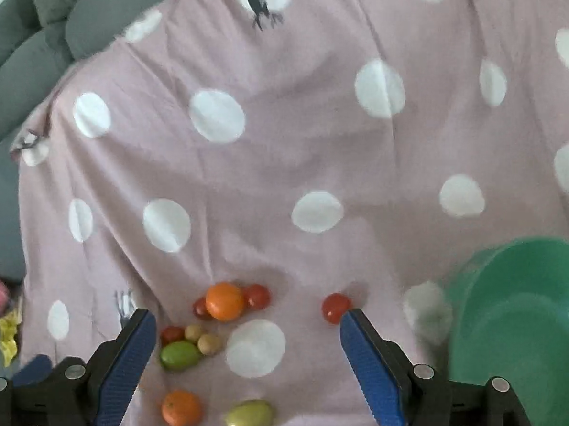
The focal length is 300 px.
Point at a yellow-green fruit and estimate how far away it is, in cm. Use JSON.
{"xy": [249, 418], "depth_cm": 21.7}
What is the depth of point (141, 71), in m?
0.32
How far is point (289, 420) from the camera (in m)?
0.23
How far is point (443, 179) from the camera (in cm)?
33.2
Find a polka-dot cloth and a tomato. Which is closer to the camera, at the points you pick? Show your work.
Polka-dot cloth: pixel (355, 144), depth ≈ 33.4 cm
Tomato: pixel (336, 303), depth ≈ 27.2 cm
Compare the depths: 27.2 < 33.4
Closer: tomato
